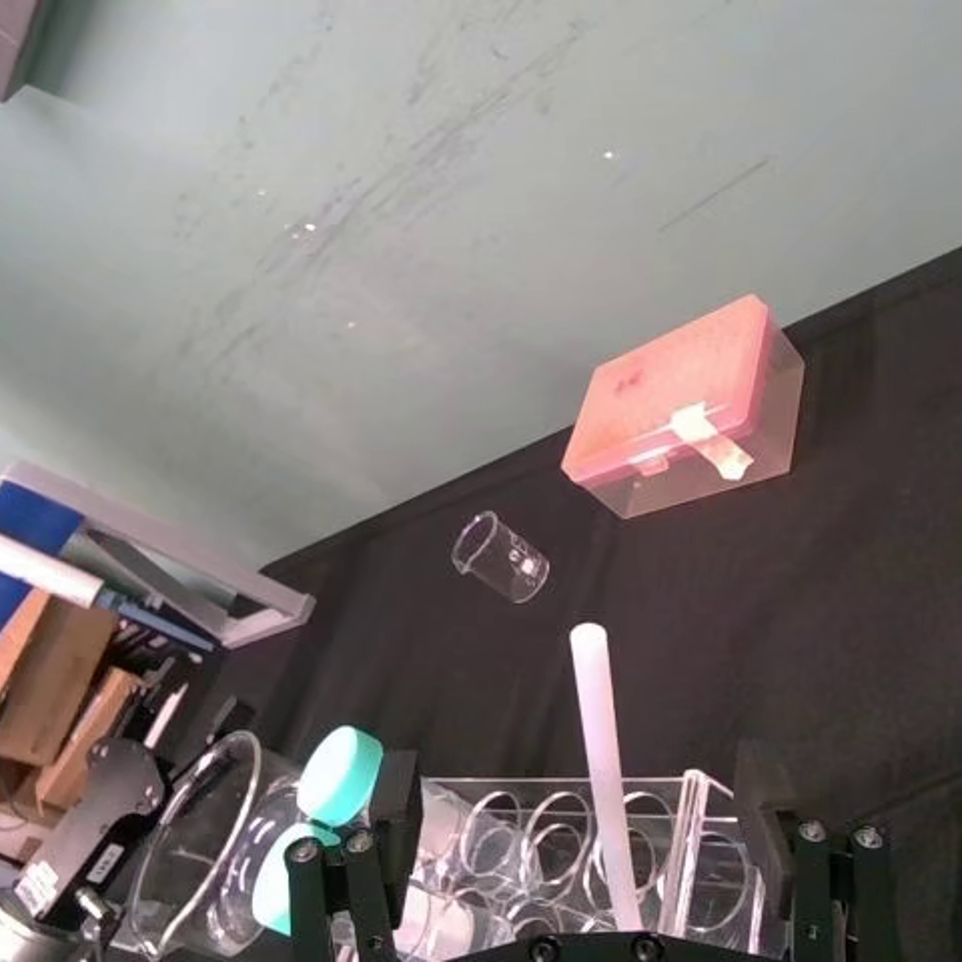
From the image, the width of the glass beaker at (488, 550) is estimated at 34 millimeters.
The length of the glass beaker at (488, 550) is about 60 millimeters.
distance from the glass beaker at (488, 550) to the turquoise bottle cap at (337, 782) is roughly 206 millimeters
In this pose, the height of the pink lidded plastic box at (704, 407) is 56 millimeters.
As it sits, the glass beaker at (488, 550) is 50 millimeters tall.
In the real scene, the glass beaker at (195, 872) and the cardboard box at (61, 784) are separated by 1604 millimeters, point to point.
